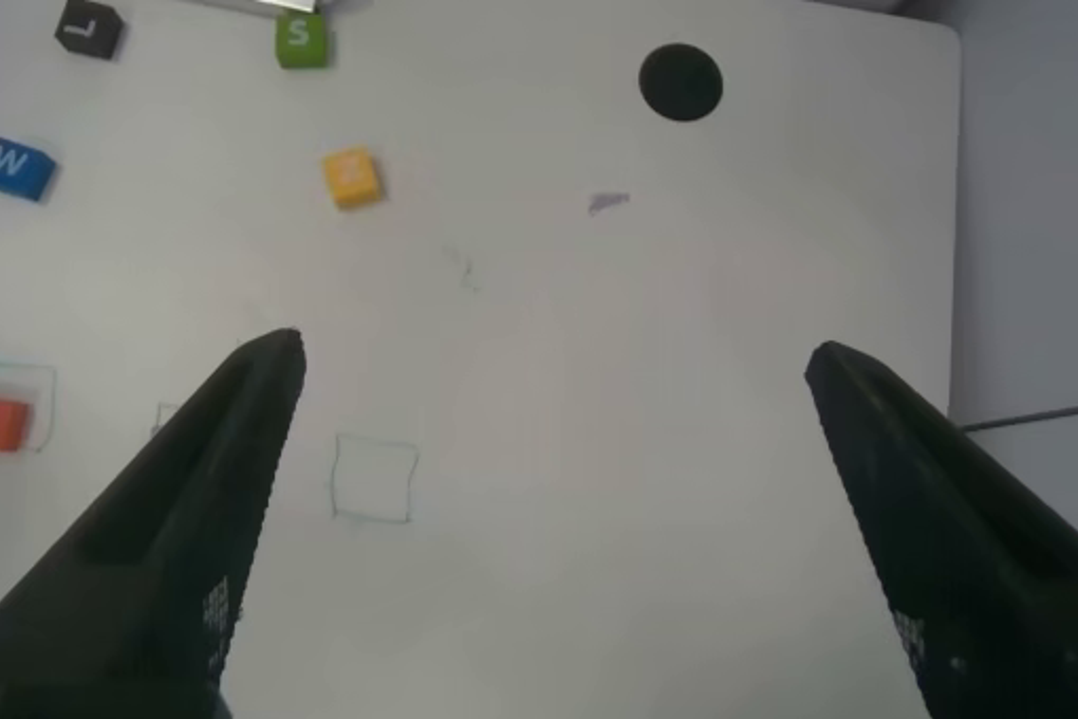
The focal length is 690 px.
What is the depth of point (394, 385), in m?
0.429
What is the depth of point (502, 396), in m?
0.432
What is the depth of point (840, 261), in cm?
45.8
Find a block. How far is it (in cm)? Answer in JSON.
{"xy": [15, 172], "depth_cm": 41.8}
